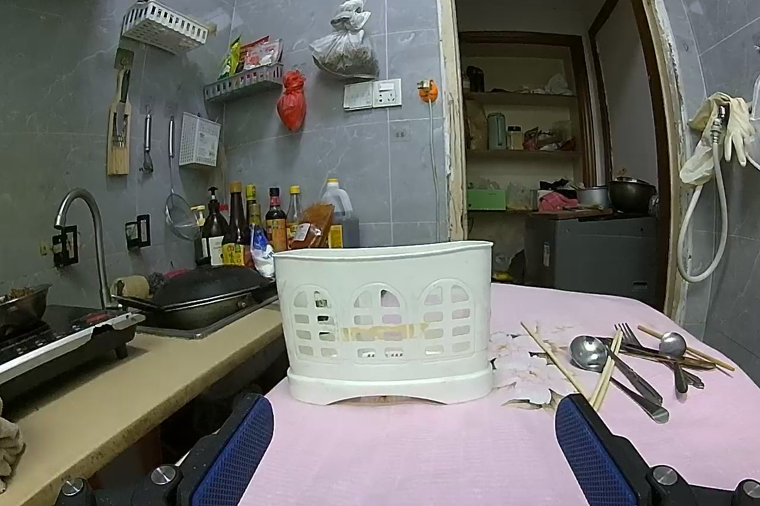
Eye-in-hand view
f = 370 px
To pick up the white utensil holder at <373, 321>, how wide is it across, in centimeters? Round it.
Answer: Approximately 12 centimeters.
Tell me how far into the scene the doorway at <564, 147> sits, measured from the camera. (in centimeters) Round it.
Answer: It's 205 centimeters away.
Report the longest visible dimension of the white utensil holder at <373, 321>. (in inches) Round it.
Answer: About 7 inches.
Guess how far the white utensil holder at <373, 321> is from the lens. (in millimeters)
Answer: It's about 286 millimeters away.
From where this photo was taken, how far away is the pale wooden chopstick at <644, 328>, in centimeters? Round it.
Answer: I'd estimate 42 centimeters.
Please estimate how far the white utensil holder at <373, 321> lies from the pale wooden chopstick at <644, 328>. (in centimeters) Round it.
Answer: approx 38 centimeters
